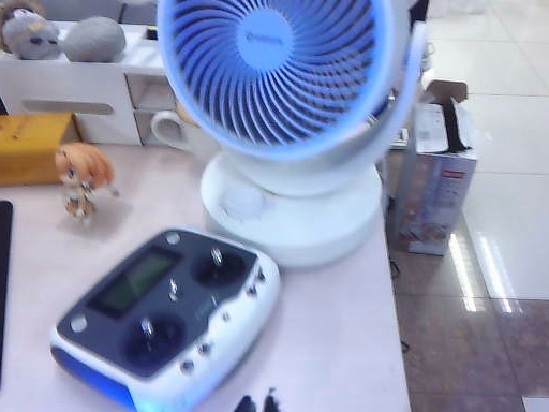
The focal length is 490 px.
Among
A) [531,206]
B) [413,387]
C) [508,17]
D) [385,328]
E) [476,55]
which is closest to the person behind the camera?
[385,328]

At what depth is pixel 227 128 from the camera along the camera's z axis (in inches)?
16.71

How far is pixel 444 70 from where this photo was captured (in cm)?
253.5

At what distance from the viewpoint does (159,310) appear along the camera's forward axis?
419 mm

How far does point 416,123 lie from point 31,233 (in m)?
1.107

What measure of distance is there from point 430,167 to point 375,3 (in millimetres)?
1046

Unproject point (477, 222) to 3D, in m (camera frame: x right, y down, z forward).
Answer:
(0.712, 0.058, 1.675)

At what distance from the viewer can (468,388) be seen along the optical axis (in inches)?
48.06

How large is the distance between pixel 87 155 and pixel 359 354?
13.47 inches

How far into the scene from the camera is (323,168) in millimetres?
515

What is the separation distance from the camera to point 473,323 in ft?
4.482

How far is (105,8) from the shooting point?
73.7cm

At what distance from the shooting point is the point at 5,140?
23.78 inches

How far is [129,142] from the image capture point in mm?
694

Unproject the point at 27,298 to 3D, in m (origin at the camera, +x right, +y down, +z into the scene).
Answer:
(-0.245, 0.092, 0.501)

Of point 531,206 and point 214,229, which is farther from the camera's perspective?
point 531,206

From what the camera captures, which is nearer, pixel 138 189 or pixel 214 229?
pixel 214 229

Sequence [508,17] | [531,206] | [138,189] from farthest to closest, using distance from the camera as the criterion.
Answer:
1. [508,17]
2. [531,206]
3. [138,189]

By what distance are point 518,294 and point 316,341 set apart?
1.213 m

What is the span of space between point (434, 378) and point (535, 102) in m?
1.625

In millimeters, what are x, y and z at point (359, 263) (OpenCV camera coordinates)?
(93, 63, 528)

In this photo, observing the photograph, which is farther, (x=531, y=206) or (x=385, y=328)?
(x=531, y=206)

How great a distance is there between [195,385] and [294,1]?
0.986 ft
